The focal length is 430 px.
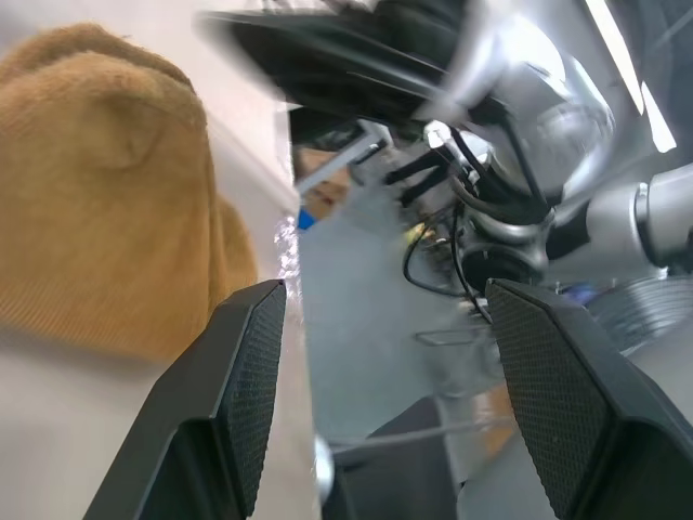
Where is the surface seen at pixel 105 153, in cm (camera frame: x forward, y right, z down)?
(13.6, -7.7, -3.5)

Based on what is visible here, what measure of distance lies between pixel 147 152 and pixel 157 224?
2.5cm

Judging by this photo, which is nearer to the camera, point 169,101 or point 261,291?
point 261,291

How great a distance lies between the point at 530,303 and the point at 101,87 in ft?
0.423

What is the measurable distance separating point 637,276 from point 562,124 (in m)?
0.134

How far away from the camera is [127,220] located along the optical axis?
0.467ft

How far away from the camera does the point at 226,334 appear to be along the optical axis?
0.071 metres

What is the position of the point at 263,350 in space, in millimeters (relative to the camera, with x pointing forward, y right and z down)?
(83, -16, 17)

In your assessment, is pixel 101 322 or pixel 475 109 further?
pixel 475 109

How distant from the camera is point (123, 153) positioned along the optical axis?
141mm

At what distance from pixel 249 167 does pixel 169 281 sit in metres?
0.136

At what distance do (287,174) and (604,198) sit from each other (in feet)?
0.735

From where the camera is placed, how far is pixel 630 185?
0.972 feet

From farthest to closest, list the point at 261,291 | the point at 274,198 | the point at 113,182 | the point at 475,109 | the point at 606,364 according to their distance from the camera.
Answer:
1. the point at 274,198
2. the point at 475,109
3. the point at 113,182
4. the point at 261,291
5. the point at 606,364

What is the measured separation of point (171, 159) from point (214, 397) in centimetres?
11.7

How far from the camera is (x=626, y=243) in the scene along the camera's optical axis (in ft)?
0.952

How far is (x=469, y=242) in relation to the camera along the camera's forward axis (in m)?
0.320

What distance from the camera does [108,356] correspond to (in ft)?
0.392

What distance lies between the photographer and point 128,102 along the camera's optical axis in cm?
13.3

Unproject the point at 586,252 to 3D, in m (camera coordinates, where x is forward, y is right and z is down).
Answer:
(0.303, 0.171, -0.007)

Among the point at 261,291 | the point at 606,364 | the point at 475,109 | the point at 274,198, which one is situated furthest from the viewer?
the point at 274,198

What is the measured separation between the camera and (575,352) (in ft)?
0.219

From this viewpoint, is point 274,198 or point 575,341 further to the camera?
point 274,198
